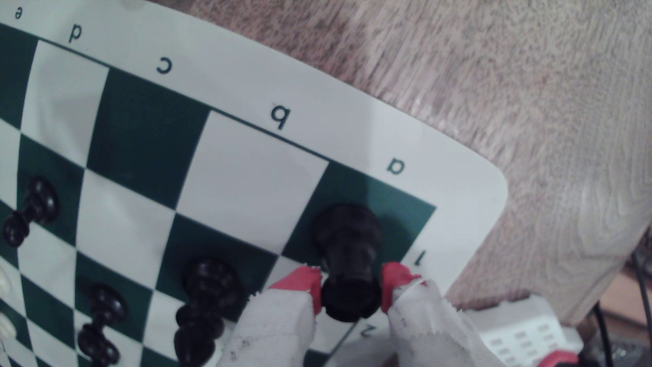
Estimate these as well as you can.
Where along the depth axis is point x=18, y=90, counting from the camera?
9.8 cm
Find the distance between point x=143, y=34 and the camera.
9.8 cm
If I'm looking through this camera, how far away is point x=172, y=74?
10.5 cm
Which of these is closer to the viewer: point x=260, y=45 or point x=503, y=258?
point x=260, y=45
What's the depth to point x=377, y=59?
10.8 cm
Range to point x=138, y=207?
12.2 cm
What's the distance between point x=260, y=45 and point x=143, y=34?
3.6 cm
